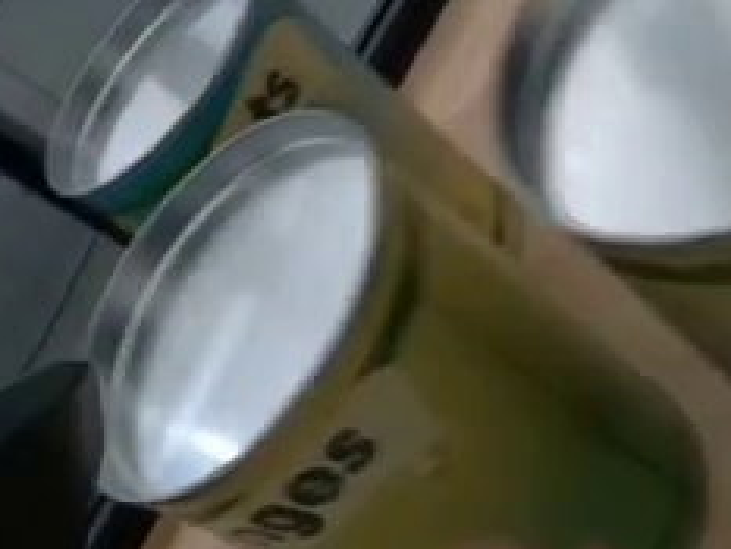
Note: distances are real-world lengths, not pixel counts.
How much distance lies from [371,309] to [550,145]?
33 millimetres

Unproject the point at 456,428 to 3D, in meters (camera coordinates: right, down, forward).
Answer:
(0.013, 0.022, 0.148)

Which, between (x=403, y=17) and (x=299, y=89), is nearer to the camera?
(x=299, y=89)

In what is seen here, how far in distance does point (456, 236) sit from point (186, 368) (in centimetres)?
4.8

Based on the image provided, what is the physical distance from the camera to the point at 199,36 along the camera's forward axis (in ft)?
0.753

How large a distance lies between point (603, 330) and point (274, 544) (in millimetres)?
111

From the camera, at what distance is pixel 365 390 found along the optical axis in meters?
0.138

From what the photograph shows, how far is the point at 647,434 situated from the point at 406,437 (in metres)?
0.060

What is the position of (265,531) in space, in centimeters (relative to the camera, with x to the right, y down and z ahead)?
(-1.5, 3.8, 15.1)

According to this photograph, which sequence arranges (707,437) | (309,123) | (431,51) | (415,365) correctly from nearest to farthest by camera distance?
(415,365), (309,123), (707,437), (431,51)

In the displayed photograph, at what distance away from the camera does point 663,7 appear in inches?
5.08

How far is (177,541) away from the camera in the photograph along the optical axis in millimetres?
383

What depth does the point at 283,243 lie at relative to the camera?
16.2 cm

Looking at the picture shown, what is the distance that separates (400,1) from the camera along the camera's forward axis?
1.432 ft

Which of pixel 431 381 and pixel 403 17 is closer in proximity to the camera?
pixel 431 381

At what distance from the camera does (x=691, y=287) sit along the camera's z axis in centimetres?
11.6

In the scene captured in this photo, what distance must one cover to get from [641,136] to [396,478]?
0.196ft

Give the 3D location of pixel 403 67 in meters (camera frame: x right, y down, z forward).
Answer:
(0.016, -0.089, 0.434)

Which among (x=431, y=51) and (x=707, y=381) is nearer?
(x=707, y=381)

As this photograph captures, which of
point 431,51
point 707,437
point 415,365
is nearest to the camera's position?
point 415,365

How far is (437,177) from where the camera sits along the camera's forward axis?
0.810 feet

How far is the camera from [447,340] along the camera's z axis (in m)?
0.145

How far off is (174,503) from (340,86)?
0.110 meters
